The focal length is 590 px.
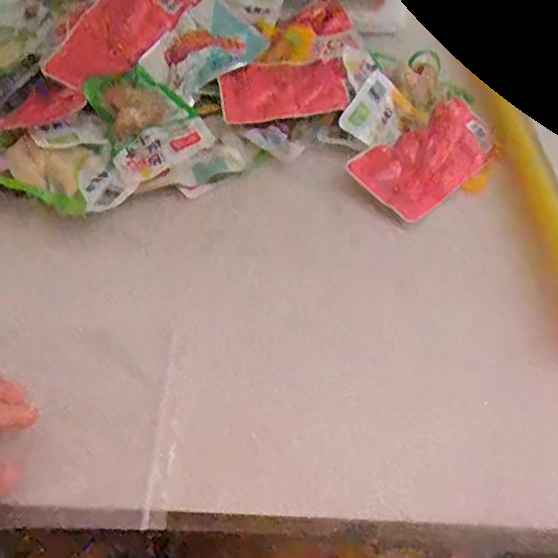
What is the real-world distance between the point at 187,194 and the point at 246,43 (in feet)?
0.552

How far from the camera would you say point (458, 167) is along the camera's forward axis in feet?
1.637

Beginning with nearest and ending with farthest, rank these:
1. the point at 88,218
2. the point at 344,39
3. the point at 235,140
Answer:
the point at 88,218
the point at 235,140
the point at 344,39

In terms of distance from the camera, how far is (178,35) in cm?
53.7

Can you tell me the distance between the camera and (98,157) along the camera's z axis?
49.1 cm

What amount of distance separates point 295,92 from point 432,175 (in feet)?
0.480

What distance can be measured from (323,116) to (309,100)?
21 mm

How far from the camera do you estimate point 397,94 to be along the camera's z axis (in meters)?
0.541

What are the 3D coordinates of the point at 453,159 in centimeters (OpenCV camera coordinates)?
(14.9, -10.2, 50.2)

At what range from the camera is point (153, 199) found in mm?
476

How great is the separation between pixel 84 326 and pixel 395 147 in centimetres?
29.7

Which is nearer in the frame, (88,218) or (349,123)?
(88,218)

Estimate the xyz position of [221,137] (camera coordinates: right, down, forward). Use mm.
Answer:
(-50, -122, 509)

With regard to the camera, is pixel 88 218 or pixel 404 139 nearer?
pixel 88 218

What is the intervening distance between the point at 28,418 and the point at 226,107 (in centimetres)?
30.8

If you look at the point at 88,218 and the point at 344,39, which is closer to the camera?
the point at 88,218

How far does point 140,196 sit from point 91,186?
42 mm

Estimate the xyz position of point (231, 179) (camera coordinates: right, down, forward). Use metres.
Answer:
(-0.040, -0.085, 0.499)

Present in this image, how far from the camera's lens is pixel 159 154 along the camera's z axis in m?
0.482

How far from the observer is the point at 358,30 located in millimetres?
619

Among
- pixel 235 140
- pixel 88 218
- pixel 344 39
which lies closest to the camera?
pixel 88 218

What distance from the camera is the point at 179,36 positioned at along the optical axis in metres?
0.537

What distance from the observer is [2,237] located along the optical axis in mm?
476
